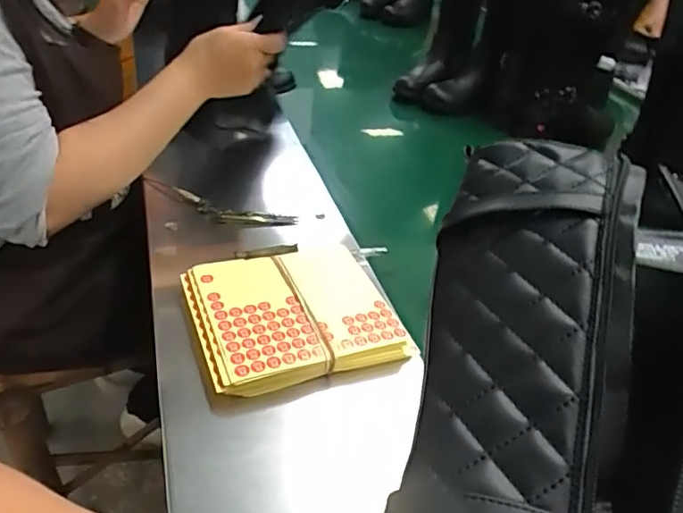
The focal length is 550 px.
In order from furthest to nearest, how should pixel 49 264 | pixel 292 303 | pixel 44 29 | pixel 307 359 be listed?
pixel 49 264 → pixel 44 29 → pixel 292 303 → pixel 307 359

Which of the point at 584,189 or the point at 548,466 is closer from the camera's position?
the point at 548,466

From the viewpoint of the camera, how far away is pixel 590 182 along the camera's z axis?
27.3 centimetres

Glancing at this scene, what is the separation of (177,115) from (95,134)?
0.10 m

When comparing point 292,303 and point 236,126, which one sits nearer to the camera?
point 292,303

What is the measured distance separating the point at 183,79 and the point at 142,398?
69.0cm

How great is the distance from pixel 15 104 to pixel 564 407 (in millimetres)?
549

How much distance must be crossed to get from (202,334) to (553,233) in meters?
0.35

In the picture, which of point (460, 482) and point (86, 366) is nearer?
point (460, 482)

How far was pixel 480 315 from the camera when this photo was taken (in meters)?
0.24

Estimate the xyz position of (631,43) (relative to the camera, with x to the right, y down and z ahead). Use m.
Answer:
(0.720, -0.529, 1.377)

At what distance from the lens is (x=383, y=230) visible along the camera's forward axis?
885mm

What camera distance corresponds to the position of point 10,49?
524mm

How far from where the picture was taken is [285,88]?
1.03 metres

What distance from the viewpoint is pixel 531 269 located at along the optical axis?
0.819 feet

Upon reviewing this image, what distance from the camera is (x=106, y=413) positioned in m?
1.15

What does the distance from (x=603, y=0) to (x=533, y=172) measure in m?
0.90

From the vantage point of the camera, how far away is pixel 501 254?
263 millimetres

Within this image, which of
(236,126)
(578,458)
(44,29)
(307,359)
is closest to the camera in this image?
(578,458)

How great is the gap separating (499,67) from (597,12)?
0.24 metres

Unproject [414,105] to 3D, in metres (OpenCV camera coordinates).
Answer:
(0.161, -0.333, 1.219)

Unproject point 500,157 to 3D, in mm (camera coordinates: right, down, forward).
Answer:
(90, -56, 314)

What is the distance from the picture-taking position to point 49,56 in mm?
586
